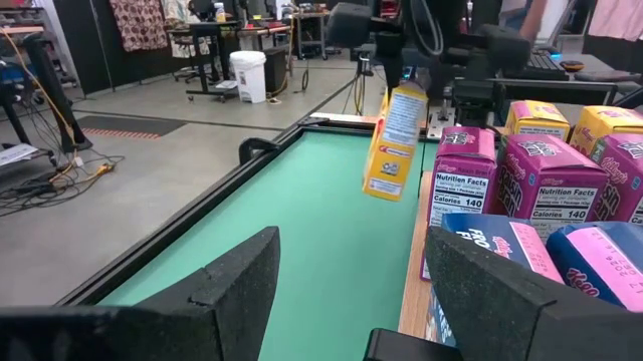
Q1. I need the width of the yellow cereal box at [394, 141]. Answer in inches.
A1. 1.7 in

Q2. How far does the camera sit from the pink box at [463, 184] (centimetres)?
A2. 23.6 cm

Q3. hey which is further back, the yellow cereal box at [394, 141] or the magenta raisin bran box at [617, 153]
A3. the yellow cereal box

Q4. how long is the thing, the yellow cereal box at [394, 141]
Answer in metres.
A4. 0.125 m

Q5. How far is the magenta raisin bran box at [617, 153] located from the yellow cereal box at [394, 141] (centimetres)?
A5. 17.9 cm

